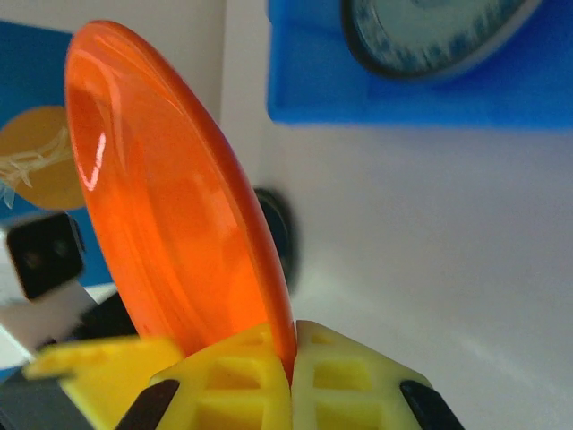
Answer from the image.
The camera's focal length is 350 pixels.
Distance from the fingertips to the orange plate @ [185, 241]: 77 mm.
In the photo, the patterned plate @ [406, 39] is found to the right of the gripper.
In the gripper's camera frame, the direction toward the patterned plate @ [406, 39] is up.
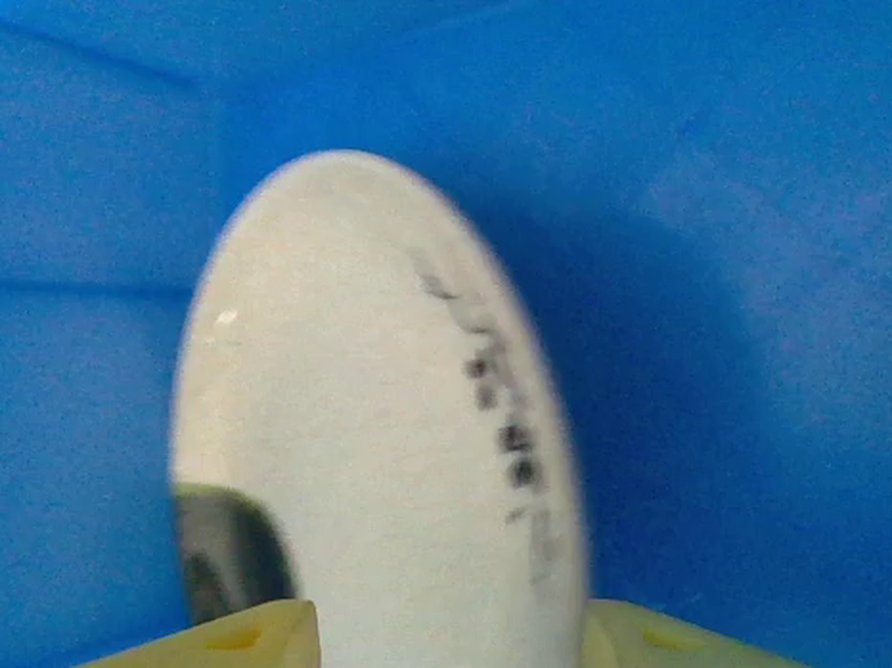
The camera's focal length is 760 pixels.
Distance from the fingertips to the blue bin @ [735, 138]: 95 mm.
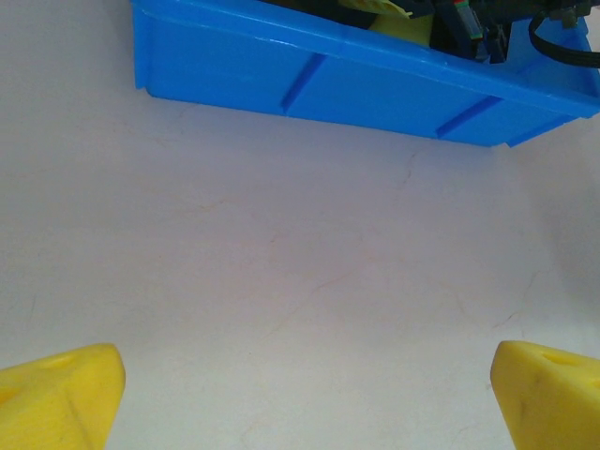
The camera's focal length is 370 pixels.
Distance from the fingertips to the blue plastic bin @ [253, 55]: 167 mm.
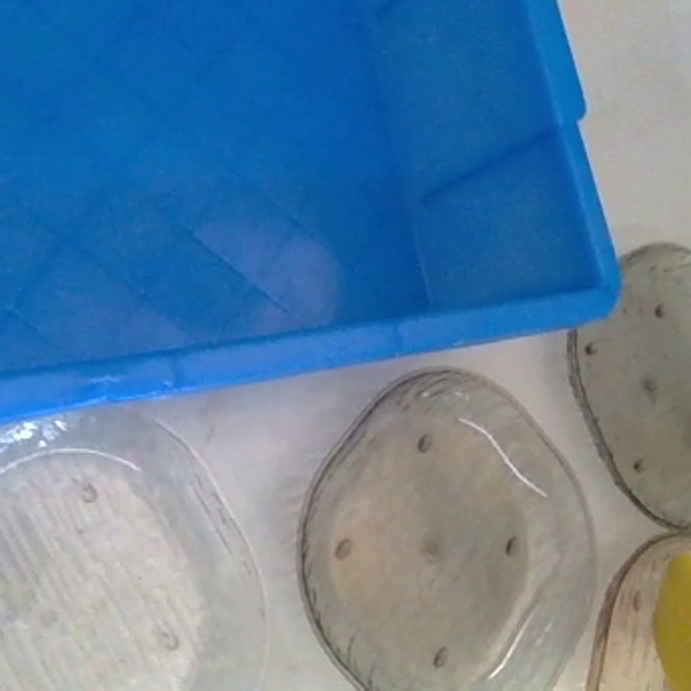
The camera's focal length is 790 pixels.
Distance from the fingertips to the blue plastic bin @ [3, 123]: 251 mm.
